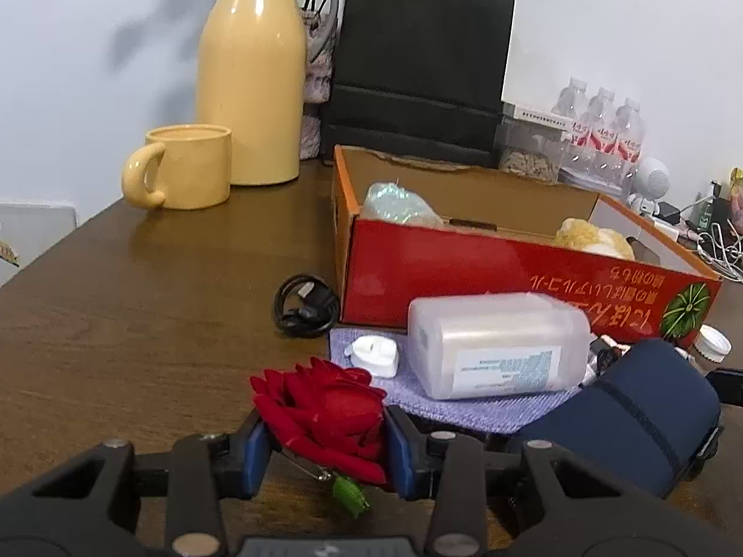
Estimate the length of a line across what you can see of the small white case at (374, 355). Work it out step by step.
Actual size ≈ 3.1 cm
Endpoints: (344, 350), (399, 359)
Apparent size = √((399 - 344)² + (359 - 350)²) = 56 px
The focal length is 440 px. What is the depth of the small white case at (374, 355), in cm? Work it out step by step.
Depth = focal length · actual size / apparent size = 440 · 3.1 / 56 = 24.4 cm
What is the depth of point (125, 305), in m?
0.28
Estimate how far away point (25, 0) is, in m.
0.61
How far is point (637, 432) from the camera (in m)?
0.16
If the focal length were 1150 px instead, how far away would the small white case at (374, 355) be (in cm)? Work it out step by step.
Depth = focal length · actual size / apparent size = 1150 · 3.1 / 56 = 63.7 cm
